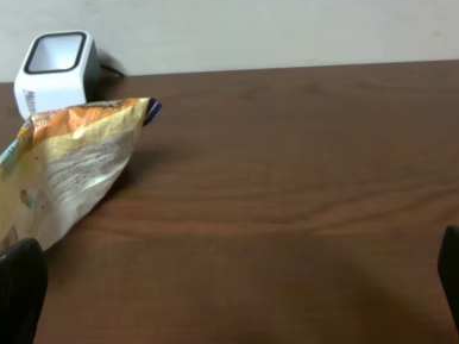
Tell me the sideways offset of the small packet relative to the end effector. 14.6 centimeters to the left
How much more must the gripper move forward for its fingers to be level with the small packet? 18.8 centimeters
